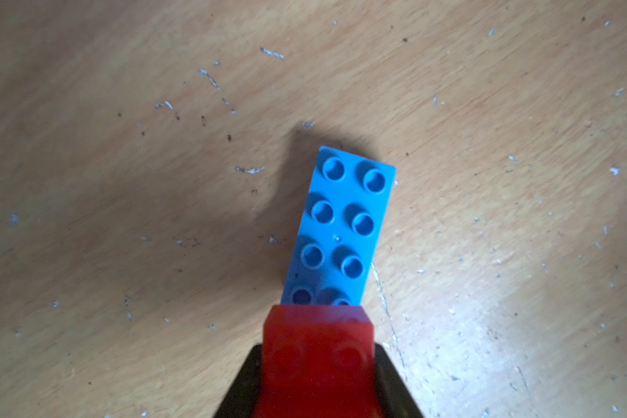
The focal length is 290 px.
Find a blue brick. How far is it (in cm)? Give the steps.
Pixel: (351, 183)
Endpoints: (300, 224), (376, 244)
Size in the image = sqrt((376 - 300)**2 + (244 - 224)**2) = 79 px
Actual size ~ 3.0 cm
Distance = focal length * actual size / size in the image = 290 * 3.0 / 79 = 11.0 cm
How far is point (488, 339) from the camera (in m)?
0.137
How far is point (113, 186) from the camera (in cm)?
13.2
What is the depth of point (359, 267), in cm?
11.4
